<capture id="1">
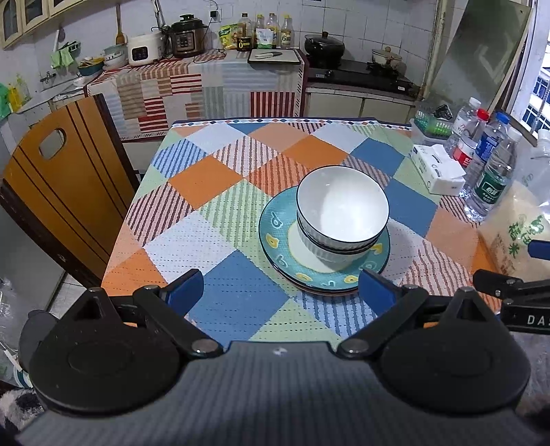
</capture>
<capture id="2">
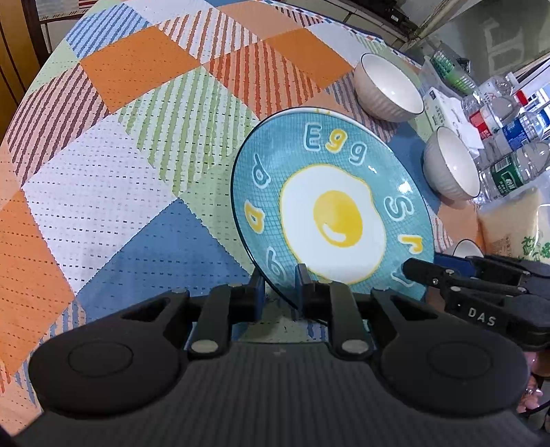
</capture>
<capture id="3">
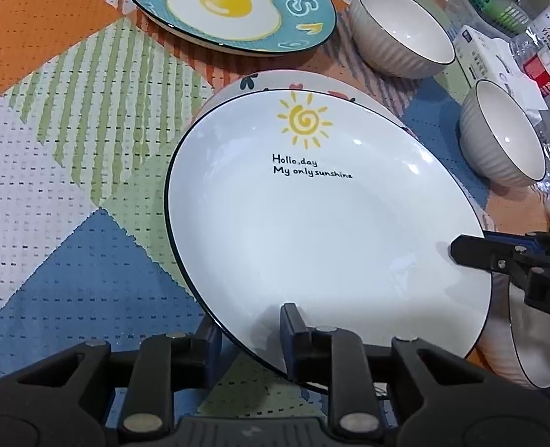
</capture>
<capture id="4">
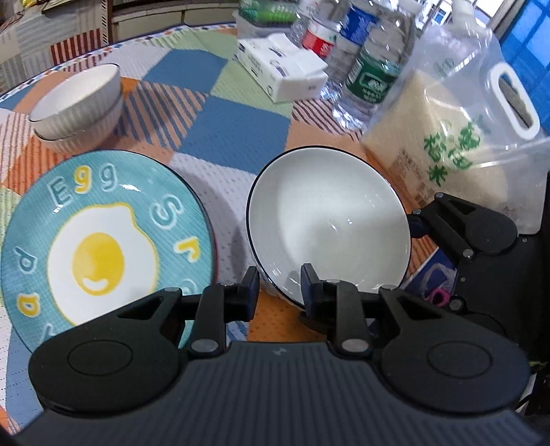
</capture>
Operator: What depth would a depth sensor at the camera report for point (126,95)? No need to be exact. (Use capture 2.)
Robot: 22cm
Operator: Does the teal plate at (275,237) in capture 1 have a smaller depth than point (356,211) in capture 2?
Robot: No
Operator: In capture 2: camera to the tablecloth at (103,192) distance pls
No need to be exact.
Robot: 18cm
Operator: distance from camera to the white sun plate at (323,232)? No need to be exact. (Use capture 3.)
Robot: 22cm
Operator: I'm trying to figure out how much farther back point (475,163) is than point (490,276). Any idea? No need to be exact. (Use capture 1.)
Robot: 30cm
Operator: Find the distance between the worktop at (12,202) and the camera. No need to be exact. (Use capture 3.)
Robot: 18cm
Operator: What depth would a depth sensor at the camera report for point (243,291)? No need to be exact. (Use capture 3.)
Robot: 17cm
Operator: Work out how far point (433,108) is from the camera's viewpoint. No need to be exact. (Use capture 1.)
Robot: 62cm
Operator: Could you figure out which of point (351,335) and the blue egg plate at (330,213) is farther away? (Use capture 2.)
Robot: The blue egg plate at (330,213)
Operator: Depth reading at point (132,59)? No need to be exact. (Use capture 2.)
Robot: 23cm
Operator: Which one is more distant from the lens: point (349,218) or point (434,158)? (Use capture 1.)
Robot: Point (434,158)
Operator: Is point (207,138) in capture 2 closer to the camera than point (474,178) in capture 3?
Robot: Yes
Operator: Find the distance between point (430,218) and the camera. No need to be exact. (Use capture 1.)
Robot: 46cm
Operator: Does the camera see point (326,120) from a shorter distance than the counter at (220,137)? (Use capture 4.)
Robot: No
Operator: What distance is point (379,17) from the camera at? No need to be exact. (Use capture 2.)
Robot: 99cm
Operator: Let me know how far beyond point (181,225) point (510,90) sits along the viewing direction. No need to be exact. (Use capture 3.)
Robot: 20cm
